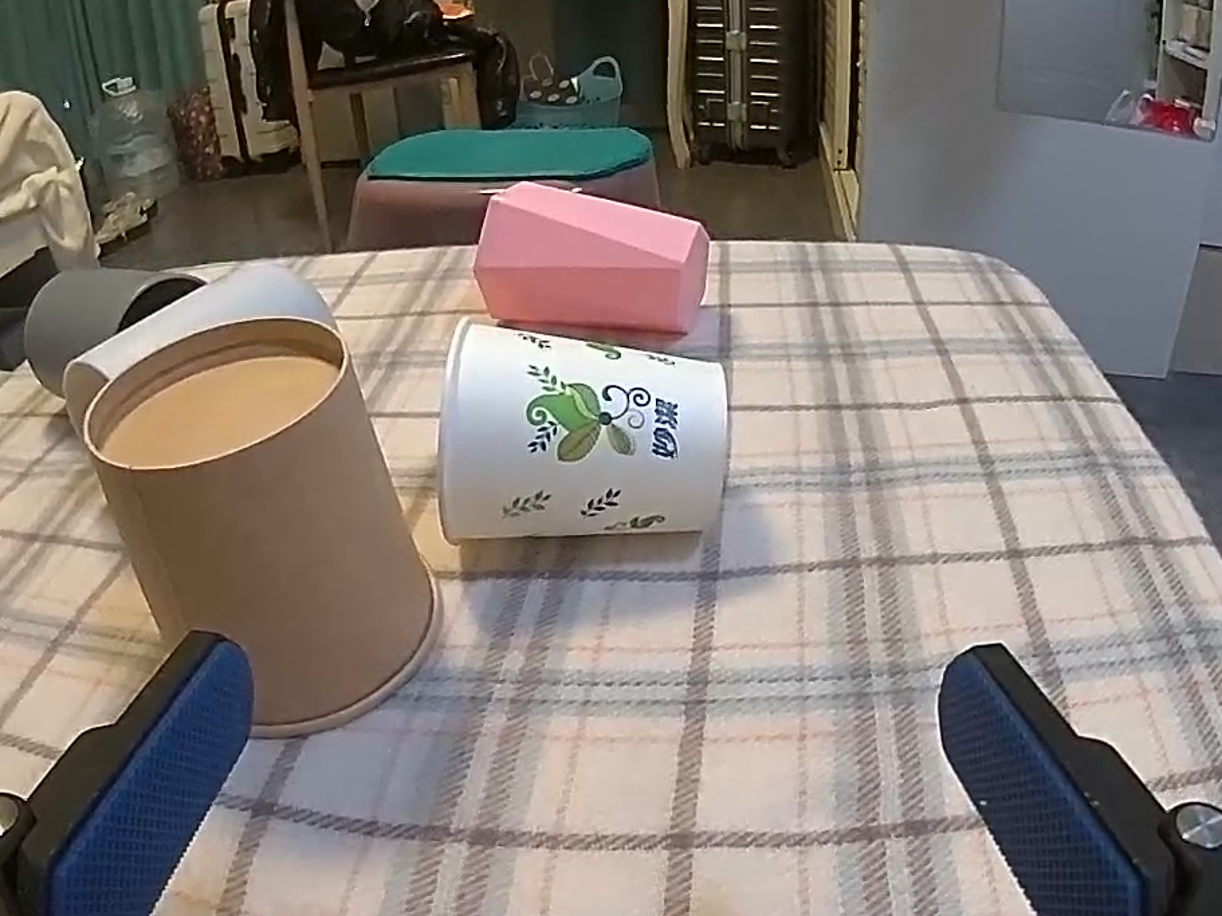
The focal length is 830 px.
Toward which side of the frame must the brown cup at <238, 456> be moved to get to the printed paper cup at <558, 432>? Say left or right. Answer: right
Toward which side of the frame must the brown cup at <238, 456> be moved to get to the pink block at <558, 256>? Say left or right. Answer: right
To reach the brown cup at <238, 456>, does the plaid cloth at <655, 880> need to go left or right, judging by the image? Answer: left
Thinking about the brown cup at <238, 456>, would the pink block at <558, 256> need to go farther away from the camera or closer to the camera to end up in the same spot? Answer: closer
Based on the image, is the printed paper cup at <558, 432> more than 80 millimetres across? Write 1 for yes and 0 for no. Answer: 0
